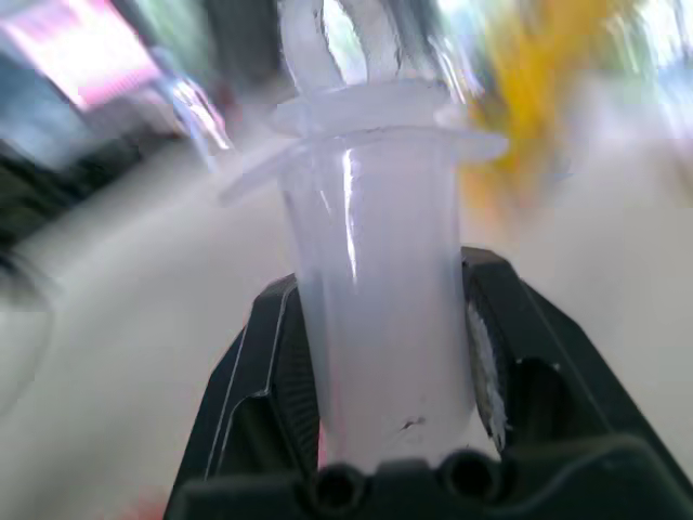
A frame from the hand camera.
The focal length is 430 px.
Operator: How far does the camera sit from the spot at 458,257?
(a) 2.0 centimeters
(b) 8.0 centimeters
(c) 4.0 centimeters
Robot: b
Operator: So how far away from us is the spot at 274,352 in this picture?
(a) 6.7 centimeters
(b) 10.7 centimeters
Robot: a
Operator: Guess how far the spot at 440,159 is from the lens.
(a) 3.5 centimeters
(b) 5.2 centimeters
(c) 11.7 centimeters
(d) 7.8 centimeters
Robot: d
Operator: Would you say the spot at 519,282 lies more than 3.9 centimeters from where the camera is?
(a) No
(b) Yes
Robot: b
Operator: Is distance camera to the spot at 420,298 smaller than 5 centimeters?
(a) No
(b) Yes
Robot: a
